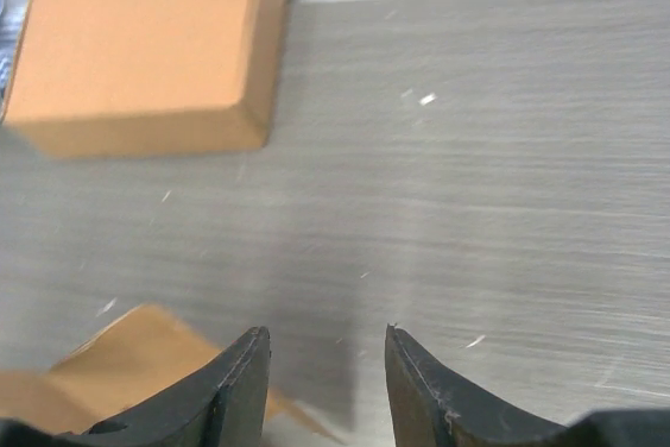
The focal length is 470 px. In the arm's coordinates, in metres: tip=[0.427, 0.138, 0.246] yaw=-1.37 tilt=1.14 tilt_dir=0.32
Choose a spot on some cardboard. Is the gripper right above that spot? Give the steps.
Cardboard: pixel (147, 71)
Going straight down, the gripper lands at: (400, 372)
Gap right in the picture ≈ -0.205 m
Gap up in the picture ≈ 0.260 m
Picture right, in the arm's axes = (cos(yaw), sin(yaw)) = (cos(-1.37), sin(-1.37)) = (0.199, -0.980)
Picture up, in the arm's axes = (-sin(yaw), cos(yaw)) = (0.980, 0.199)
Move = gap right * picture right + gap up * picture up = -0.205 * (0.199, -0.980) + 0.260 * (0.980, 0.199) = (0.214, 0.253) m
New position = tip + move = (0.427, 0.138) + (0.214, 0.253) = (0.641, 0.391) m
Distance to move = sqrt(0.214^2 + 0.253^2) = 0.331 m
Lined up (within 0.02 m)? 0.331 >= 0.02, so no
